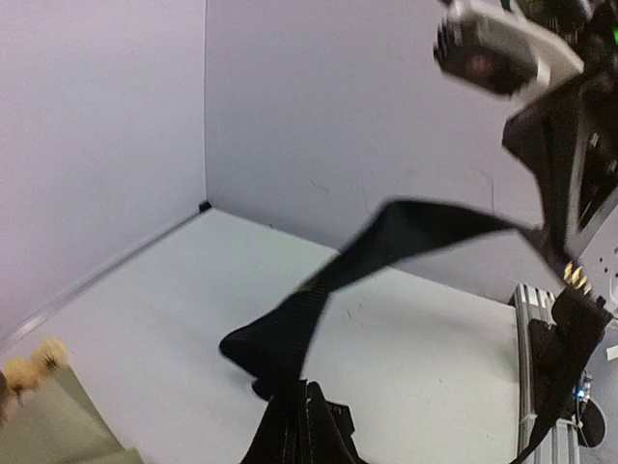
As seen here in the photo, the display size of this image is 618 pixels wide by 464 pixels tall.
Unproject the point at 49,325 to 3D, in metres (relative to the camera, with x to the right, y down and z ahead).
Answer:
(-0.407, 0.161, 0.409)

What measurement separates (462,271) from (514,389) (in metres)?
0.267

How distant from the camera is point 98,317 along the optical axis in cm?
44.5

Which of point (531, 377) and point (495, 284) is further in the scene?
point (495, 284)

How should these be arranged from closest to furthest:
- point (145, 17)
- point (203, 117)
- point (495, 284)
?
point (145, 17), point (495, 284), point (203, 117)

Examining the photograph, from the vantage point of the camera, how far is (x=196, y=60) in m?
0.643

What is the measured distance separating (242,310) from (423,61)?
19.95 inches

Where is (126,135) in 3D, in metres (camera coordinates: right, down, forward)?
(-0.329, -0.169, 0.543)

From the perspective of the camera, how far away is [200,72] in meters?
0.667

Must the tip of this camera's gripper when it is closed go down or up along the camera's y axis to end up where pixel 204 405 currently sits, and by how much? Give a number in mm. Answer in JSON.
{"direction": "down", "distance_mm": 166}

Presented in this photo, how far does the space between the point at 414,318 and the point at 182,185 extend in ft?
1.896

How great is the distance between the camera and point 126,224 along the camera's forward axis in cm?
60.8

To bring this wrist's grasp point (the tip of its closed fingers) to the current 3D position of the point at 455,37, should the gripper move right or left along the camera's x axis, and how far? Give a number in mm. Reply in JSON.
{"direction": "right", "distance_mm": 76}

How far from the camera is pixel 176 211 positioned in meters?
0.743

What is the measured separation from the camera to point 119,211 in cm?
58.3

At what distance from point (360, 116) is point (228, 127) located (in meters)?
0.312

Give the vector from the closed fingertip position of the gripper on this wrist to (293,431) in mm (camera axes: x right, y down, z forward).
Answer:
(-2, -4, -27)

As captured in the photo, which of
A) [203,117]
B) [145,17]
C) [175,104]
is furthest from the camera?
[203,117]

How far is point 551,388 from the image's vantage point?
0.341 meters

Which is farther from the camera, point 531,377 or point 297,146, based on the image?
point 297,146

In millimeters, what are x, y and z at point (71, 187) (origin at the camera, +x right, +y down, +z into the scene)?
(-390, -66, 465)

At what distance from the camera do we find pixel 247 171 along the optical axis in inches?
29.18

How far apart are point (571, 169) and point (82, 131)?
2.019ft

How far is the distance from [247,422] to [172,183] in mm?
543

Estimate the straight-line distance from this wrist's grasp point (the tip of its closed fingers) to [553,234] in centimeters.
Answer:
14.1

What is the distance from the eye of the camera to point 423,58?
0.477 meters

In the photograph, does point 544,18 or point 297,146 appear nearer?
point 544,18
